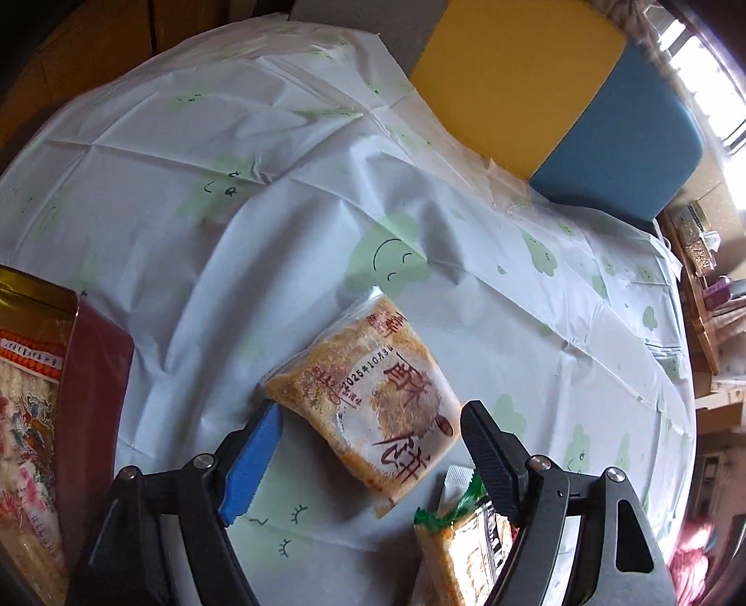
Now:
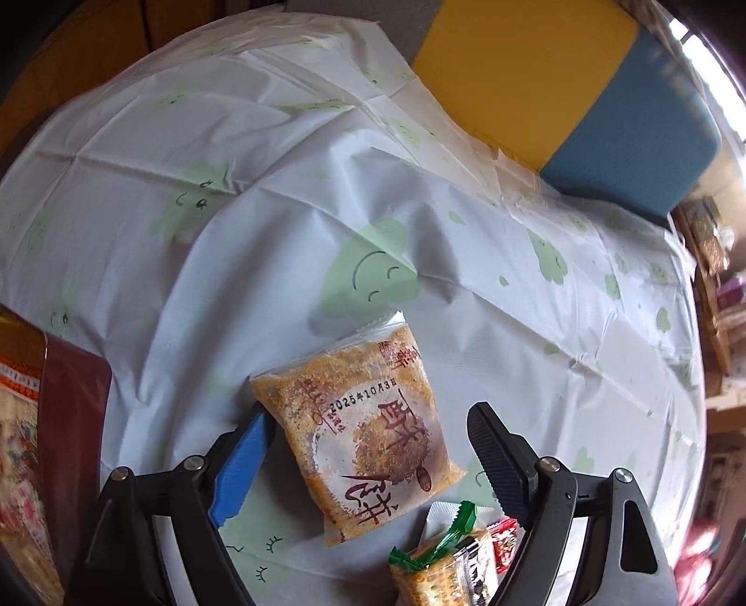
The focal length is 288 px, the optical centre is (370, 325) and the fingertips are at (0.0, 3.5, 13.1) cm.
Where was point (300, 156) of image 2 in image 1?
[324, 154]
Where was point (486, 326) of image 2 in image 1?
[487, 306]
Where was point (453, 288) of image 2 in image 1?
[459, 272]
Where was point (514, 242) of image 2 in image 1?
[508, 238]
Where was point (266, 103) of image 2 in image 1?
[282, 107]
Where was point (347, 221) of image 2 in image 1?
[368, 211]
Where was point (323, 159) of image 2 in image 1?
[345, 158]
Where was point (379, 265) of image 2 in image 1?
[395, 250]
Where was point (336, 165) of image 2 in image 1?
[355, 164]
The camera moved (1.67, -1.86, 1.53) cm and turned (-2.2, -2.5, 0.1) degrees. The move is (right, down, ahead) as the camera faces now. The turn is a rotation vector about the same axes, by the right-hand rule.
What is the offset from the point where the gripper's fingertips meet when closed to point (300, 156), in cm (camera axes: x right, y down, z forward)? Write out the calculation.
In image 1: (324, 154)
Lens distortion: too large to triangulate
Depth by eye ≈ 14.1 cm
Right of the camera ≈ -4.0 cm
Down from the camera ≈ -9.7 cm
From the fingertips = (right, down, depth) − fingertips = (-4.0, -9.7, 14.1) − (0.0, 3.5, 13.1) = (-4.0, -13.2, 1.0) cm
Would the fingertips close on that exact spot? no
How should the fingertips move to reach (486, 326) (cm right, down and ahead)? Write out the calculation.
In image 1: (487, 306)
Lens distortion: small
Without the rotation = (487, 306) rotated by (2.2, 2.5, -0.1) degrees = (502, 294)
Parallax in y = 294 − 326 = -32 px
Pixels from centre = 294 − 325 = -31 px
Depth = (focal length × move down − pixels from centre × move ahead) ÷ parallax = (288 × (-1.86) − (-31) × 1.53) ÷ (-32) = (-535.68 − (-47.43)) ÷ (-32) = -488.25 ÷ (-32) = 15.3 cm
Right of the camera ≈ 6.5 cm
Down from the camera ≈ 0.1 cm
From the fingertips = (right, down, depth) − fingertips = (6.5, 0.1, 15.3) − (0.0, 3.5, 13.1) = (6.5, -3.4, 2.2) cm
Would the fingertips close on that exact spot? no
